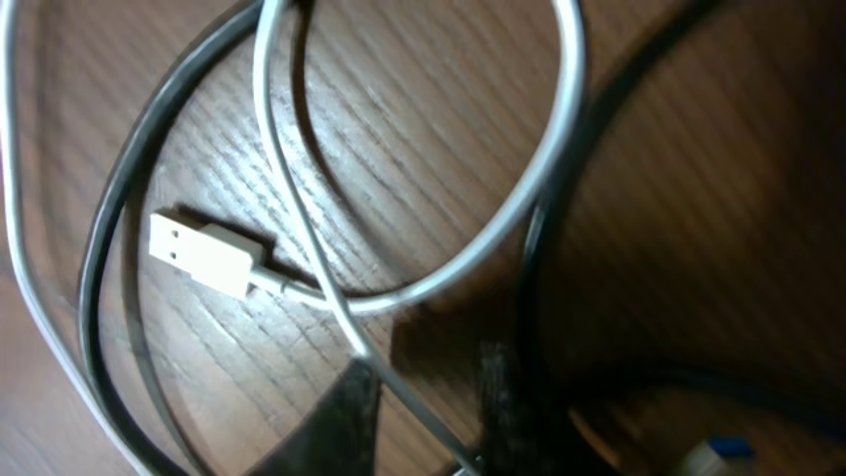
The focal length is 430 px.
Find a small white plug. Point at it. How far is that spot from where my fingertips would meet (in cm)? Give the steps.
Where the fingertips would meet: pixel (418, 393), depth ≈ 9.5 cm
Small white plug: pixel (206, 250), depth ≈ 10.0 cm
Forward = object depth − fingertip depth = 10.0 − 9.5 = 0.5 cm
Right of the fingertips ≈ -4.9 cm
Down from the fingertips ≈ -3.1 cm
Straight-line distance = √(forward² + right² + down²) = √(0.5² + (-4.9)² + (-3.1)²) = 5.8 cm
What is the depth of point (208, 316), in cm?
11.0
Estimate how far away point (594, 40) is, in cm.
7.4
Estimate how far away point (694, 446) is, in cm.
9.5
